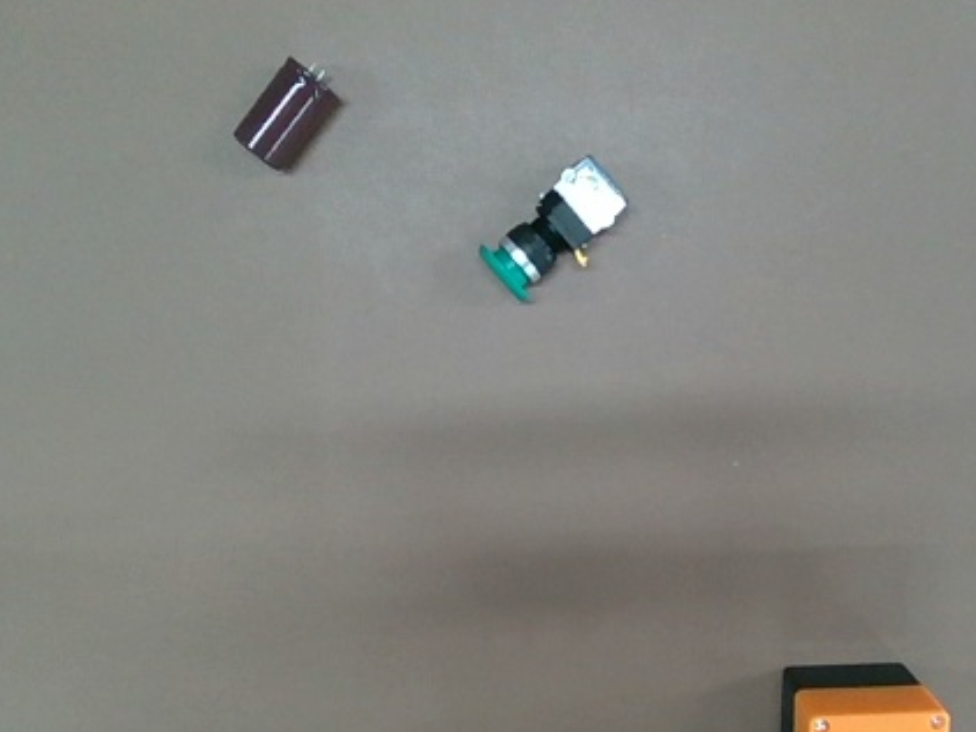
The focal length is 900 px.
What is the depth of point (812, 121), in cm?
48.3
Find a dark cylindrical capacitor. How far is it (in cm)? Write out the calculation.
Position in the image: (293, 110)
Edge pixels: (258, 155), (321, 71)
Apparent size = √((321 − 258)² + (155 − 71)²) = 105 px
Real size ≈ 5.4 cm
Distance from the camera = focal length × real size / apparent size = 900 × 5.4 / 105 = 46.3 cm
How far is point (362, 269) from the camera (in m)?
0.50
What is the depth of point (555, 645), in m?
0.55
